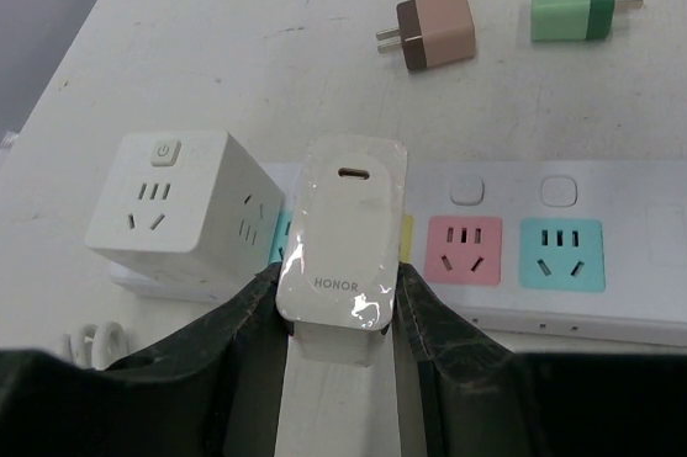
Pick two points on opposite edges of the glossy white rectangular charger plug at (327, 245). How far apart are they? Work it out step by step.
Real size ≈ 2.8 cm
Opposite edges: (289, 240), (399, 256)
Size in pixels = √((399 - 289)² + (256 - 240)²) = 111 px
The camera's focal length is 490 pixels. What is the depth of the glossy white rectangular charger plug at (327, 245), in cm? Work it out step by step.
Depth = focal length · real size / size in pixels = 490 · 2.8 / 111 = 12.4 cm
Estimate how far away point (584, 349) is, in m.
0.218
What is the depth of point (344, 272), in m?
0.118
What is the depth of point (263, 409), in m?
0.105
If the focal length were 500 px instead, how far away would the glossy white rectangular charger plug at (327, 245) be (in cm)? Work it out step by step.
Depth = focal length · real size / size in pixels = 500 · 2.8 / 111 = 12.6 cm
